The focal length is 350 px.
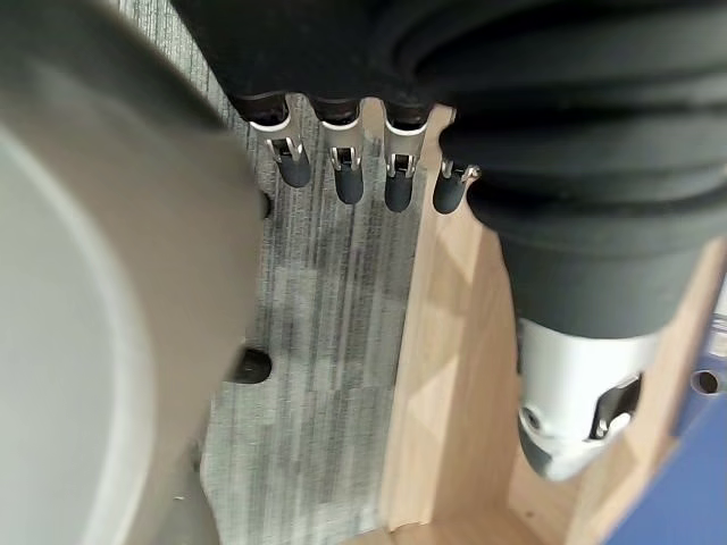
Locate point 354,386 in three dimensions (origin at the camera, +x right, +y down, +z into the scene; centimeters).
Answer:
(-3.2, 19.6, 75.1)

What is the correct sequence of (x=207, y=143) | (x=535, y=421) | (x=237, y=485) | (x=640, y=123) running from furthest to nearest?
1. (x=237, y=485)
2. (x=207, y=143)
3. (x=535, y=421)
4. (x=640, y=123)

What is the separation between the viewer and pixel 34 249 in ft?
0.240

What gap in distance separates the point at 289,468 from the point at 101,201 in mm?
777

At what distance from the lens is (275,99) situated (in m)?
0.111

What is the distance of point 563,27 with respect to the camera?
41 mm

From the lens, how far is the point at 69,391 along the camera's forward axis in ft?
0.263

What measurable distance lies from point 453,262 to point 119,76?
0.563 metres

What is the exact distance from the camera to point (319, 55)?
0.071m

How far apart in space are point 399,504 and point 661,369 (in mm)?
571

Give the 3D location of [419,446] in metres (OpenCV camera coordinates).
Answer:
(0.095, 0.292, 0.676)

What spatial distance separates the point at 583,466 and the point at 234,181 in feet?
0.422

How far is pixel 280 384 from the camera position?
69.2 centimetres

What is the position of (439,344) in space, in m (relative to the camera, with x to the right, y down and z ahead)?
(0.125, 0.090, 0.633)

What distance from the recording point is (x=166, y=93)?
10.4 centimetres

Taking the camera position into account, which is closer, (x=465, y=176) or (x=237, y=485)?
(x=465, y=176)

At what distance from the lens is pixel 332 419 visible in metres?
0.751

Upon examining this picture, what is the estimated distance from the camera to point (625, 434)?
36.5cm

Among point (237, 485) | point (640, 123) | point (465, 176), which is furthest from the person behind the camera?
point (237, 485)

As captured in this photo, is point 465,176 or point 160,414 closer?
point 160,414

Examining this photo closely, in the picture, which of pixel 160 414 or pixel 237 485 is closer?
pixel 160 414

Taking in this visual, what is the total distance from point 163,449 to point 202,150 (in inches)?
3.46

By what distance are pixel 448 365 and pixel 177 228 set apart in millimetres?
565
